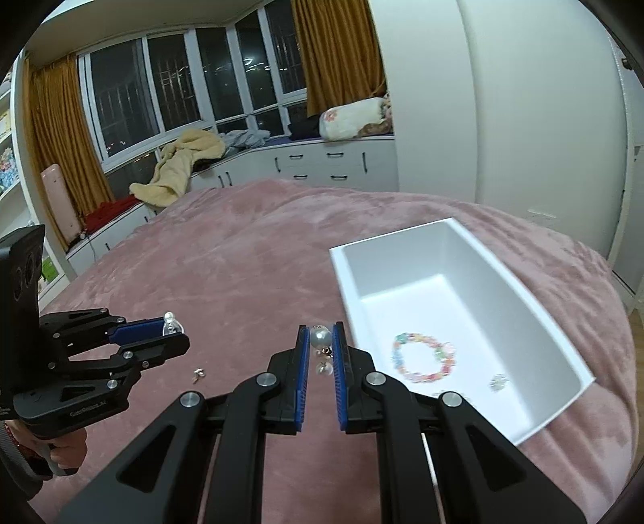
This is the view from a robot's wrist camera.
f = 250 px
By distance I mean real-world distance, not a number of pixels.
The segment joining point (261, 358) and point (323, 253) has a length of 9.5 inches.
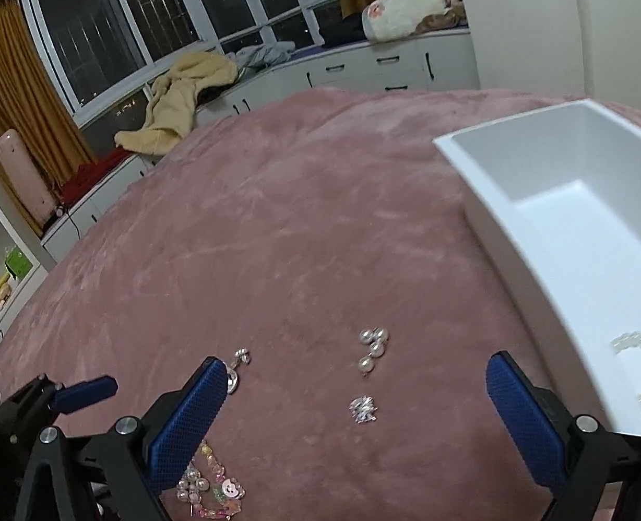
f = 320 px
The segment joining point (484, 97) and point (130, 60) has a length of 92.7 inches.
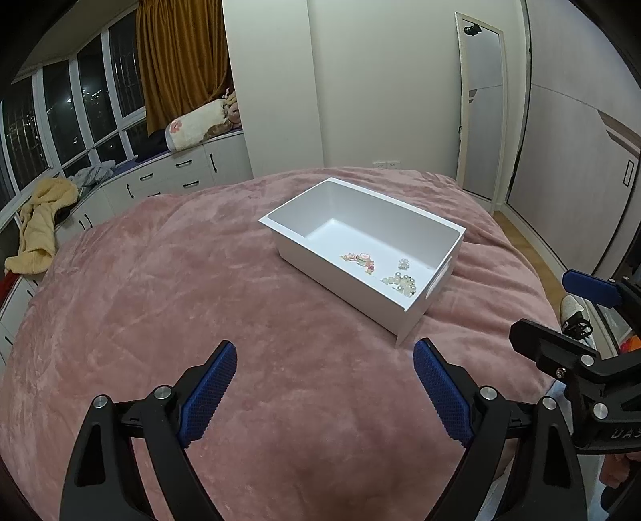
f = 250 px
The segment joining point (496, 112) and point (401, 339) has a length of 65.8 inches.
